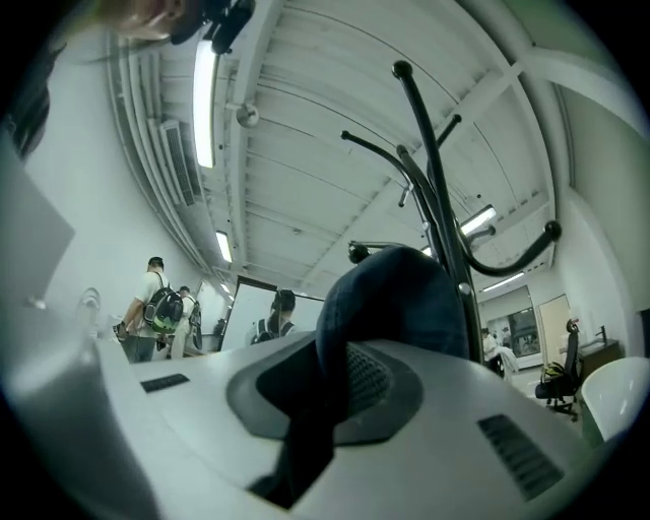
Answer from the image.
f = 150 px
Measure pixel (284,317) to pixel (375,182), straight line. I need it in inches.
Approx. 69 in

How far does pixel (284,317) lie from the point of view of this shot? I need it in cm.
Approx. 108 cm

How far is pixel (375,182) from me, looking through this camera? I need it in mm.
Approx. 1728 mm

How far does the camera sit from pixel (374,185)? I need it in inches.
Approx. 70 in

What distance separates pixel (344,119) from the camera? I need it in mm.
Approx. 1167 mm

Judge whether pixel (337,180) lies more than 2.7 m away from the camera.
No

